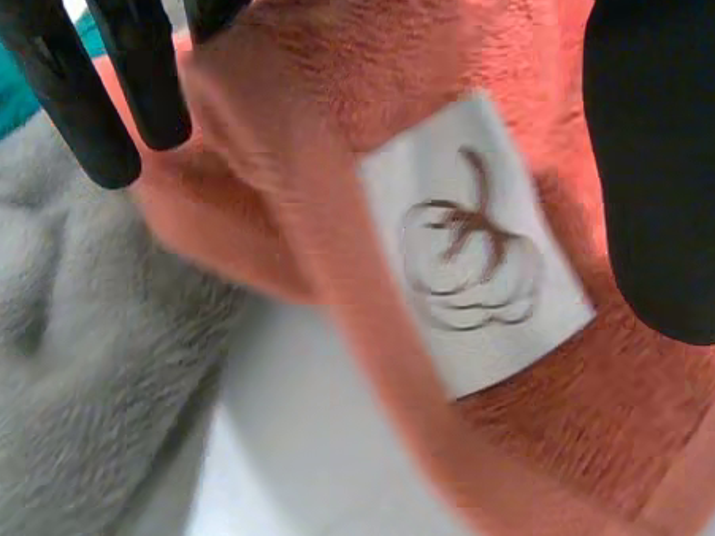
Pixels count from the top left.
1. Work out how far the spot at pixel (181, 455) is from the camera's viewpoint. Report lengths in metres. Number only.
0.146
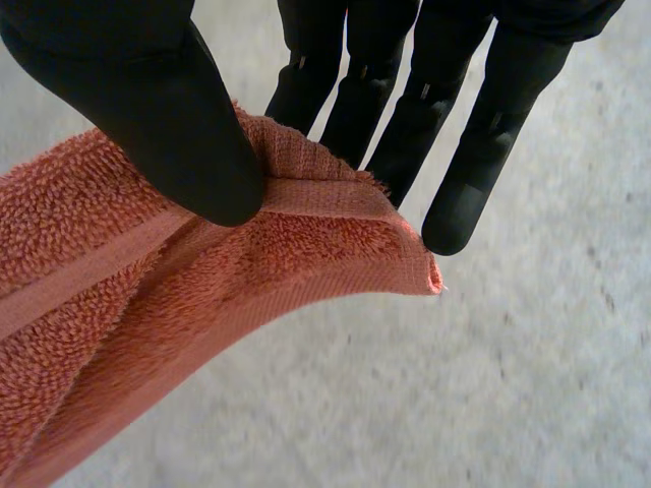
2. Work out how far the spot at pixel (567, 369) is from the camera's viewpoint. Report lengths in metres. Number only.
0.580
